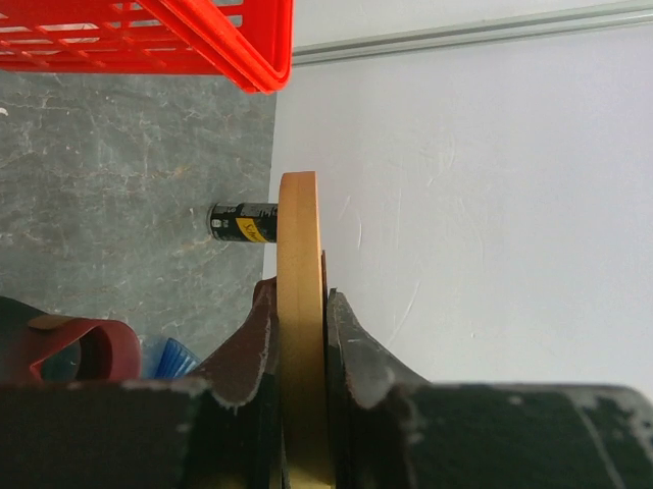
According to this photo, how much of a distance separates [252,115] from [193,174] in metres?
0.209

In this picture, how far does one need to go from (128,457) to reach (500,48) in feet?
2.931

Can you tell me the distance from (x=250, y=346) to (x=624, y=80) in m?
0.843

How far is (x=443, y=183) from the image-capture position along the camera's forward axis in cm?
78.1

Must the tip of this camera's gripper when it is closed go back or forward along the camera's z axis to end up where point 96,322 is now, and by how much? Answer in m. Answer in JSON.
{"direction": "forward", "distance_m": 0.142}

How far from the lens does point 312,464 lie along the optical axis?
10.1 cm

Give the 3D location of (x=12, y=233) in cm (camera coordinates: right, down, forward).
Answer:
(-26.5, -0.9, 36.0)

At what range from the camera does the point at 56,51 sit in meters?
0.283

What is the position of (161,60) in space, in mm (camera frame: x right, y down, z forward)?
(-108, -121, 285)

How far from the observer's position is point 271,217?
601 mm

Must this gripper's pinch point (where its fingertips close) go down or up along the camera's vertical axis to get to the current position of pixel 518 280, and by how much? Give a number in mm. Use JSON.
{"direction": "down", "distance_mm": 40}

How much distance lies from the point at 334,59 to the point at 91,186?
0.590 metres

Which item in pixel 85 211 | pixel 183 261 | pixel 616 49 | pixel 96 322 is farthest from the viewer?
pixel 616 49

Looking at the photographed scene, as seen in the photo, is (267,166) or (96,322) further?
(267,166)

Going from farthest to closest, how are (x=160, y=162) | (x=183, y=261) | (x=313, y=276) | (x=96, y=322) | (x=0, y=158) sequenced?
1. (x=183, y=261)
2. (x=160, y=162)
3. (x=0, y=158)
4. (x=96, y=322)
5. (x=313, y=276)

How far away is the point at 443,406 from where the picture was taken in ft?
0.107

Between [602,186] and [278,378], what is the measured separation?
0.777 metres

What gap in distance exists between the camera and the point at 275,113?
88.5cm

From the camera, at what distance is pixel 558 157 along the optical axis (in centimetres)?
72.9

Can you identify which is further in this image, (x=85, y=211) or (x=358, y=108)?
(x=358, y=108)

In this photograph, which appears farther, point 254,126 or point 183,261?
point 254,126

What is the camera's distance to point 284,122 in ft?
2.891

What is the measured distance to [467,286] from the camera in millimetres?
747

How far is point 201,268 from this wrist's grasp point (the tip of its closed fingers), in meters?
0.505

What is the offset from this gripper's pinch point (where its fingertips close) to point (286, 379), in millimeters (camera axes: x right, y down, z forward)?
(-1, 5, -73)

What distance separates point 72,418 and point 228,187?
0.679m

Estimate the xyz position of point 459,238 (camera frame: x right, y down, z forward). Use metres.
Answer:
(0.227, -0.010, 0.761)
